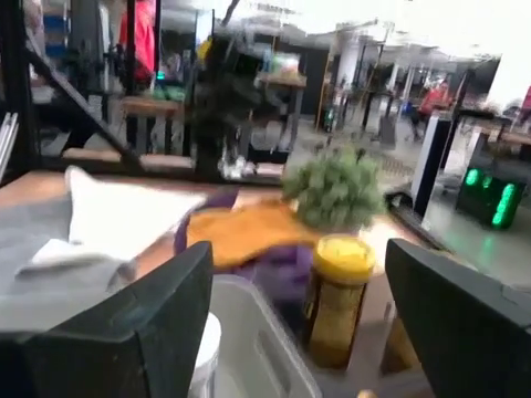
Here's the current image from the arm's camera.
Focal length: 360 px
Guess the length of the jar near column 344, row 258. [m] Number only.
0.115
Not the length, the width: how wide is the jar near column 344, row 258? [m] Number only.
0.044
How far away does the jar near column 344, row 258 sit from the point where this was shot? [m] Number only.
0.281
